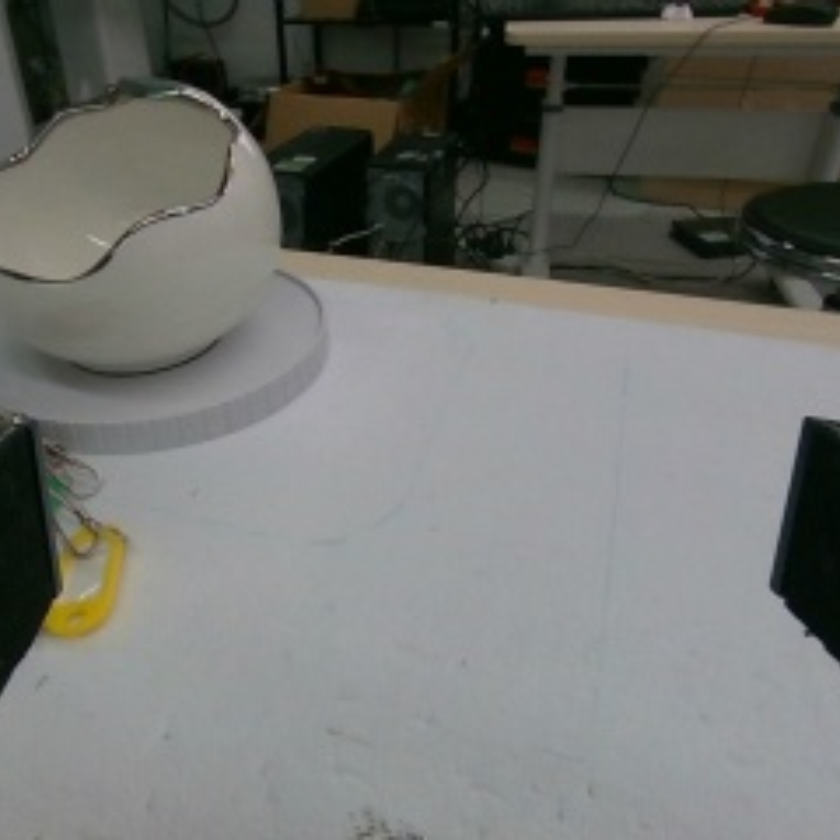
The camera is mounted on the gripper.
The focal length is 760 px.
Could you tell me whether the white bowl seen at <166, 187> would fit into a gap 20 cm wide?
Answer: yes
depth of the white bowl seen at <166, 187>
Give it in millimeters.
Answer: 356 mm
